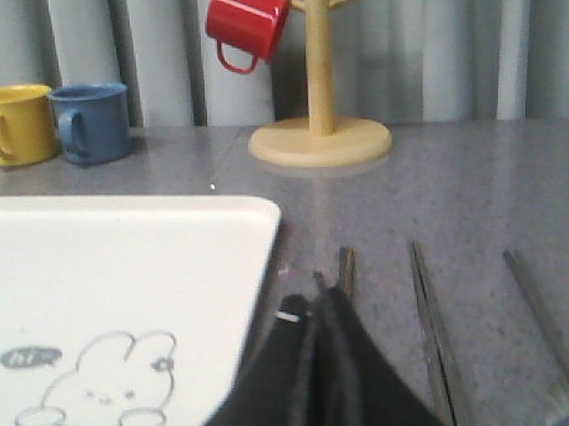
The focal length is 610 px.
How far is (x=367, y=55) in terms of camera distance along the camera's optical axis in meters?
0.69

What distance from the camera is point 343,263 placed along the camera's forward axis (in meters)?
0.40

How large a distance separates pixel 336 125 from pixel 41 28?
0.37 meters

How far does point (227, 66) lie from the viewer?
2.048ft

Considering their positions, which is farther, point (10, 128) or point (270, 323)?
point (10, 128)

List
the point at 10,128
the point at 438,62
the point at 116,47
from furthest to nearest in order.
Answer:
the point at 116,47, the point at 438,62, the point at 10,128

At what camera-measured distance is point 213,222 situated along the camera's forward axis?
1.538 ft

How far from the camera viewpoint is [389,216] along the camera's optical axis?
468 mm

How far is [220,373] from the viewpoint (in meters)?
0.30

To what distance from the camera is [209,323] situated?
0.34 m

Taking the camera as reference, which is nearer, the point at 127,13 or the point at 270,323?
the point at 270,323

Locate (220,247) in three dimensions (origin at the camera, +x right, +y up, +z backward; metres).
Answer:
(-0.044, -0.023, -0.429)

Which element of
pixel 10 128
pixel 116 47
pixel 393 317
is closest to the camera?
pixel 393 317

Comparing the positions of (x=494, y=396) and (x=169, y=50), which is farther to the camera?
(x=169, y=50)

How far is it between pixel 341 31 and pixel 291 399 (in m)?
0.64

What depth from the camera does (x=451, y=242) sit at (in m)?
0.42

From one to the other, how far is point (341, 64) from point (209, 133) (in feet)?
0.56

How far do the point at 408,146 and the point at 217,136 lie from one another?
0.22 m

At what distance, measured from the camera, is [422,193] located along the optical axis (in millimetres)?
507

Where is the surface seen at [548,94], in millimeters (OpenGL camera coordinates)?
(302, 136, -690)

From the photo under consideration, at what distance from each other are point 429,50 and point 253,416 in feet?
2.13

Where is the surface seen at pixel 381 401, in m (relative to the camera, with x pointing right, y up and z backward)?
(0.012, -0.023, -0.078)

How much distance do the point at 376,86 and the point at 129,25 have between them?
0.970 ft
